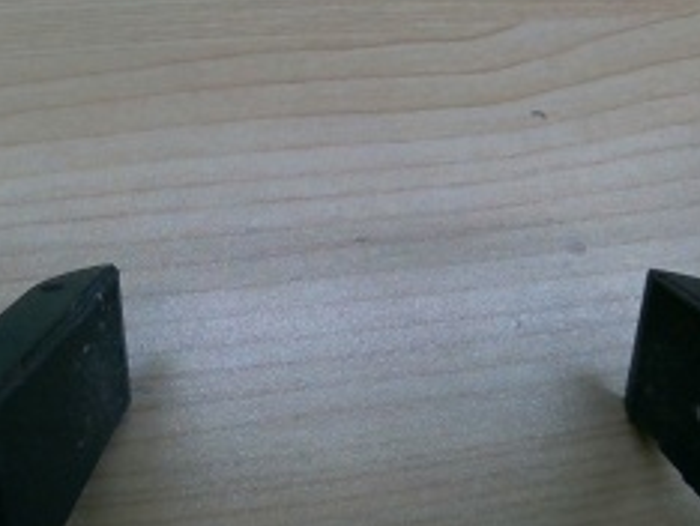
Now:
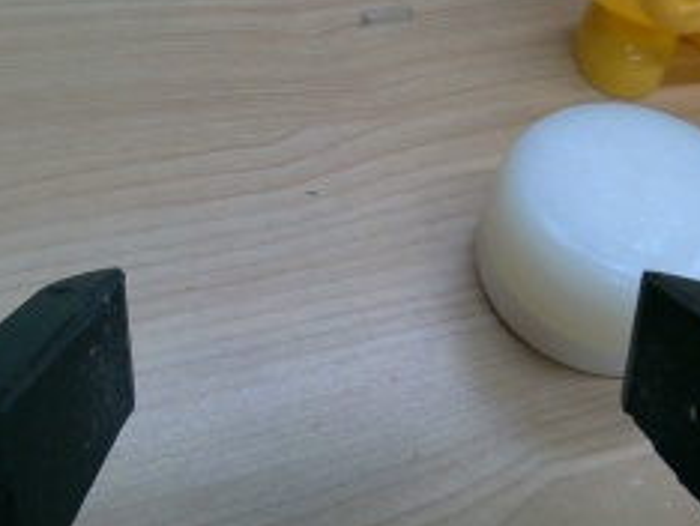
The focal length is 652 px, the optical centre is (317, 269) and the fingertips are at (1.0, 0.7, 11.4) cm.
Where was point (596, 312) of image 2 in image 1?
out of view
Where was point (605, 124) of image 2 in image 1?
out of view
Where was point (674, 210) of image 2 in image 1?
out of view
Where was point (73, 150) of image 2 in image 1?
[201, 28]
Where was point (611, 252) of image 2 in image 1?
out of view
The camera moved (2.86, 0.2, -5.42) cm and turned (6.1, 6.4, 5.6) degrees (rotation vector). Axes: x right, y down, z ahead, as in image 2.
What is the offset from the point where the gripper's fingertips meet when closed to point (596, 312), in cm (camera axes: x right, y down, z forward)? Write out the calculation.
Match in image 1: out of view, so can't triangulate
Depth by eye ≈ 13.9 cm
Right of the camera = (x − centre x) × depth / focal length = (596 − 317) × 13.9 / 652 = 5.9 cm
Down from the camera = (y − centre y) × depth / focal length = (312 − 269) × 13.9 / 652 = 0.9 cm
From the fingertips = (right, down, depth) − fingertips = (5.9, 0.9, 13.9) − (1.0, 0.7, 11.4) = (4.9, 0.2, 2.5) cm
Between the fingers? no
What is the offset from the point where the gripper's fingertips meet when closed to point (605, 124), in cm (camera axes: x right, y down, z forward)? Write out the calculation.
Match in image 1: out of view, so can't triangulate
Depth by eye ≈ 15.7 cm
Right of the camera = (x − centre x) × depth / focal length = (605 − 317) × 15.7 / 652 = 6.9 cm
Down from the camera = (y − centre y) × depth / focal length = (124 − 269) × 15.7 / 652 = -3.5 cm
From the fingertips = (right, down, depth) − fingertips = (6.9, -3.5, 15.7) − (1.0, 0.7, 11.4) = (5.9, -4.2, 4.3) cm
Between the fingers? no
